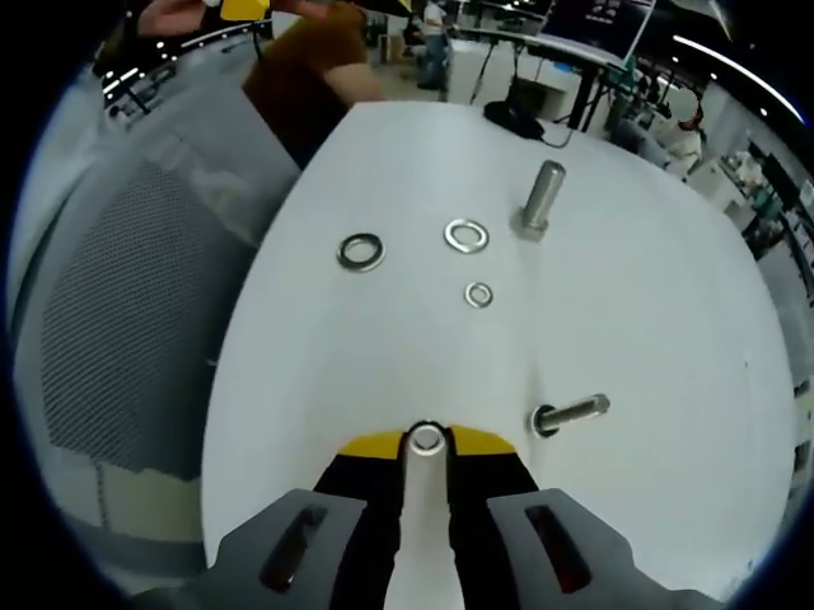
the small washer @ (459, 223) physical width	3.6cm.
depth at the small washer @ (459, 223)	21.2cm.
